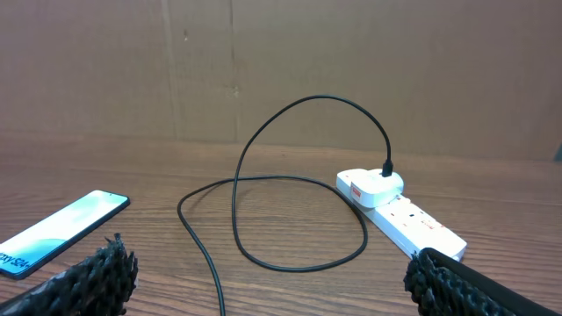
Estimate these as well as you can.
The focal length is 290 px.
To bring the tool in line with the phone @ (30, 249), nudge it left.
Along the tool axis, the phone @ (30, 249) sits beyond the tool tip by 18.6 centimetres.
